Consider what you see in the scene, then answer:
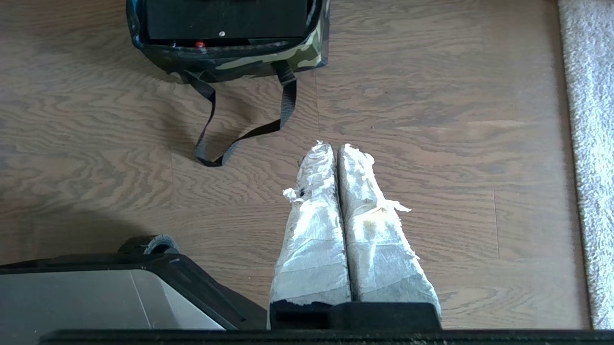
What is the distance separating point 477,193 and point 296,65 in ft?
1.30

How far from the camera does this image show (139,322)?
1.223ft

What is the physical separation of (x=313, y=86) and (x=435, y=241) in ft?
1.21

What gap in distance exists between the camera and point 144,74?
0.62 metres

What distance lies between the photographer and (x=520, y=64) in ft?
1.85

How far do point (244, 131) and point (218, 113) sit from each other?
64mm

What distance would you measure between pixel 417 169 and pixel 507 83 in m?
0.23

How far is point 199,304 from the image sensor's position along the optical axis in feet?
1.23

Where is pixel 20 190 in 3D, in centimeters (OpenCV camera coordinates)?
(-59.2, 3.0, 63.9)

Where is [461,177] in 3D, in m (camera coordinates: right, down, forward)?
(0.281, 0.002, 0.567)

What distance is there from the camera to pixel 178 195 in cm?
61.0

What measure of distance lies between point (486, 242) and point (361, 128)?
1.011ft

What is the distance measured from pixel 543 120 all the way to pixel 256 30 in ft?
1.73

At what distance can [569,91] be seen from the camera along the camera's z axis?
1.820ft

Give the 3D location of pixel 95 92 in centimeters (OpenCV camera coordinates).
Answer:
(-43.3, -17.2, 63.0)

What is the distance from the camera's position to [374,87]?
1.916 ft

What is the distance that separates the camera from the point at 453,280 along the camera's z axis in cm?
56.6

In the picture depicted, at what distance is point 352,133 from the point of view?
58.5cm
